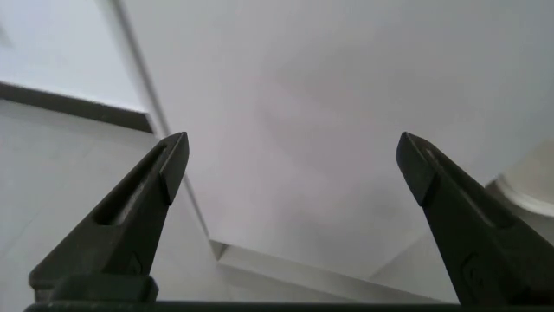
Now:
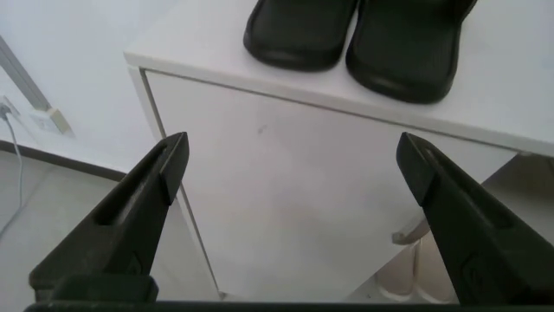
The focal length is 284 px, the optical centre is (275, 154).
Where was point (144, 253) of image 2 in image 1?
on the gripper
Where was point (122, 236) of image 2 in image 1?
on the gripper
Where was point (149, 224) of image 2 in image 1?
on the gripper
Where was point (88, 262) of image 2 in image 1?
on the gripper
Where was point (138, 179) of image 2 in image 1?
on the gripper
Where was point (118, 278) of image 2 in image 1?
on the gripper
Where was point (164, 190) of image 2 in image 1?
on the gripper
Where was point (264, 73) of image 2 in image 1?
out of view
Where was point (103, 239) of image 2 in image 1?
on the gripper
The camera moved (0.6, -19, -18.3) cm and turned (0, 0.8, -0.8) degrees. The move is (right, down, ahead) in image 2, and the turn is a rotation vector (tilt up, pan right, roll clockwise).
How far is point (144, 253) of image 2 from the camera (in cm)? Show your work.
Same point in image 1: it moves with the camera, so can't triangulate
Estimated depth: about 8.5 cm
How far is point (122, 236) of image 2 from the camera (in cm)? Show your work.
Same point in image 1: it moves with the camera, so can't triangulate
Estimated depth: about 7.2 cm
